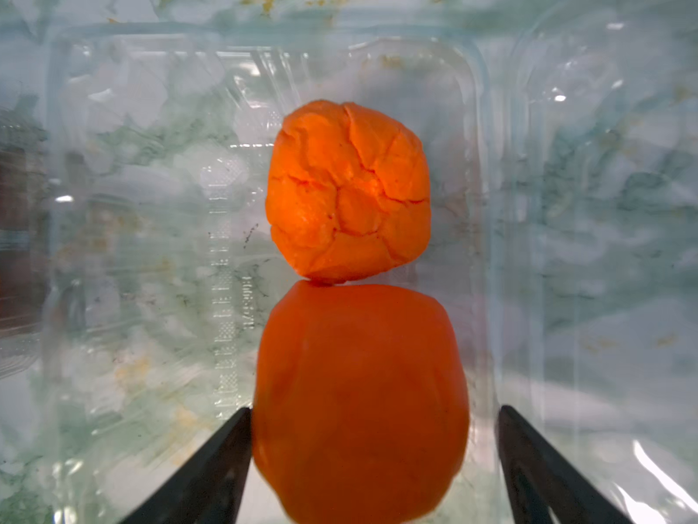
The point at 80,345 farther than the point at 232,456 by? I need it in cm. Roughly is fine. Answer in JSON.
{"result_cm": 11}
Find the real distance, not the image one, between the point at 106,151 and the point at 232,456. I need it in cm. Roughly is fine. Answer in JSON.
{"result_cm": 19}
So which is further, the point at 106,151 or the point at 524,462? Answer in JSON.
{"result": "point at 106,151"}
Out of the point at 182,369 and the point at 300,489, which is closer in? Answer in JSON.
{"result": "point at 300,489"}
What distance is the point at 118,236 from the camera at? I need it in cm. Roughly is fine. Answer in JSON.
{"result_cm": 19}
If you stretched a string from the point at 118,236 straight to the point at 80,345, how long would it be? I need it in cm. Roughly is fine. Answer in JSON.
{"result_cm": 7}
